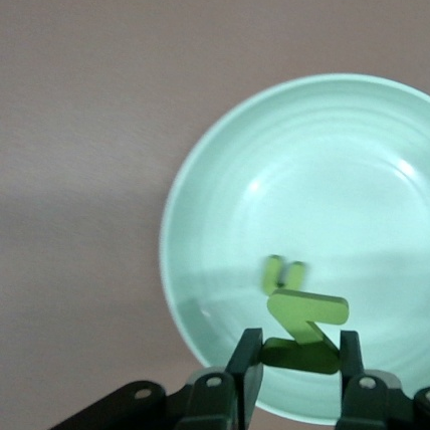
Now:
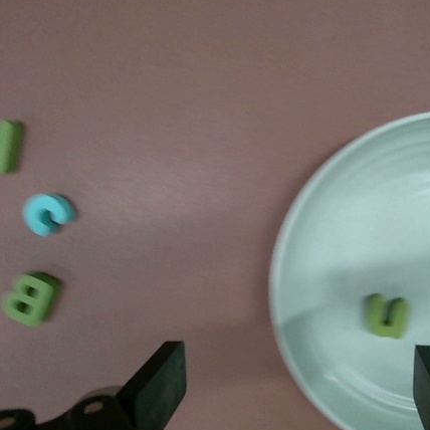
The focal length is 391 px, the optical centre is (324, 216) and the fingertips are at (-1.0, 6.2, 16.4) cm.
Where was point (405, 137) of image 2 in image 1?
[314, 99]
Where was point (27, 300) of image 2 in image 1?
out of view
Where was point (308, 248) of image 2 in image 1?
[207, 203]
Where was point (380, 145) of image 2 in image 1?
[287, 104]
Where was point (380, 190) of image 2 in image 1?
[288, 152]
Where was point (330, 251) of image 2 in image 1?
[231, 209]
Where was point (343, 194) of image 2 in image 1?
[248, 151]
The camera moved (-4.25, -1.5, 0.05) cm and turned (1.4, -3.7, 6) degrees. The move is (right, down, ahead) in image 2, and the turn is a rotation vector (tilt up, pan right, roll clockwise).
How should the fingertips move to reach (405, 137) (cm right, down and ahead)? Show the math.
Match in image 1: (314, 99)
Lens distortion: small
Corrected for the turn = (314, 99) rotated by (-1.4, 3.7, -6) degrees = (328, 110)
Shift in x = 328 - 405 = -77 px
Pixels from centre = 328 - 324 = 4 px
Depth = (focal length * move right - pixels from centre * move ahead) / shift = (391 * (-4.25) - 4 * 0.05) / (-77) = (-1661.75 - 0.2) / (-77) = -1661.95 / (-77) = 21.6 cm
Right of the camera = (x - centre x) * depth / focal length = (405 - 324) * 21.6 / 391 = 4.5 cm
Down from the camera = (y - centre y) * depth / focal length = (137 - 216) * 21.6 / 391 = -4.4 cm
Offset = (right, down, depth) - fingertips = (4.5, -4.4, 21.6) - (-1.0, 6.2, 16.4) = (5.5, -10.6, 5.2) cm
Between the fingers? no
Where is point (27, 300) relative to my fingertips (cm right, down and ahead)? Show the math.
Match in image 1: out of view, so can't triangulate
Depth ≈ 23.9 cm
Right of the camera ≈ -18.4 cm
Down from the camera ≈ 5.2 cm
Offset = (right, down, depth) - fingertips = (-18.4, 5.2, 23.9) - (-1.0, 6.2, 16.4) = (-17.4, -1.0, 7.5) cm
Between the fingers? no
